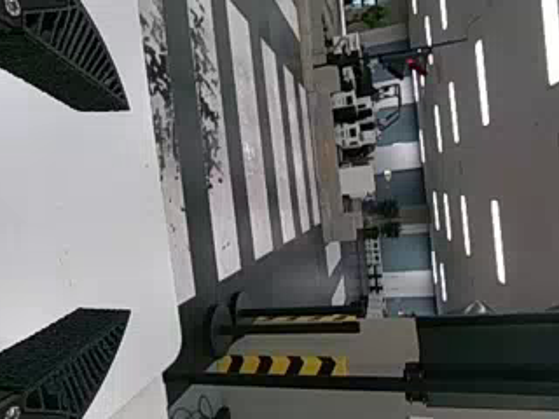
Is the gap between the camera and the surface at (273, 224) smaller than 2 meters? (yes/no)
no
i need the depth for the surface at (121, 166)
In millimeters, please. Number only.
534
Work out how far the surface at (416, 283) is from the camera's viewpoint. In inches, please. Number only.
537
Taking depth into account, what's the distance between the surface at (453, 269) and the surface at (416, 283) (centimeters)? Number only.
375
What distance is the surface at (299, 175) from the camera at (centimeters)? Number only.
519
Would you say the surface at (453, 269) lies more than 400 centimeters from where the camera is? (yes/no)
yes
